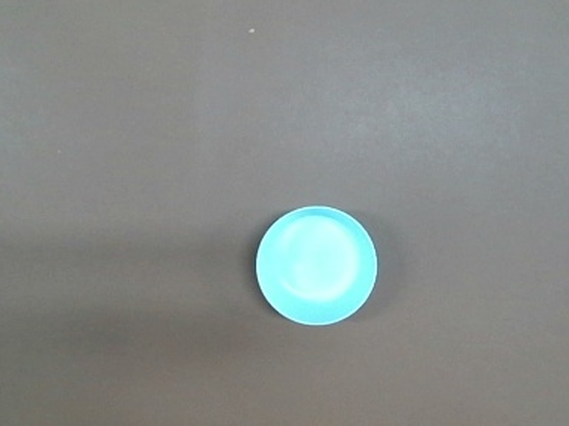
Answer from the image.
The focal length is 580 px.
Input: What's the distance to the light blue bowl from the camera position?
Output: around 608 mm
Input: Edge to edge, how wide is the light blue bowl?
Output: around 122 mm
